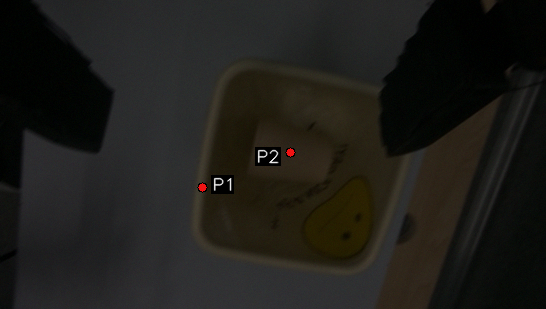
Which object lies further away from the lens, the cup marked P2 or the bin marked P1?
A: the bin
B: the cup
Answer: B: the cup
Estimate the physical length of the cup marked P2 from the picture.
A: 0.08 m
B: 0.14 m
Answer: A: 0.08 m
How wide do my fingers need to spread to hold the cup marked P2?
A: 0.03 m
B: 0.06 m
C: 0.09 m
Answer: B: 0.06 m
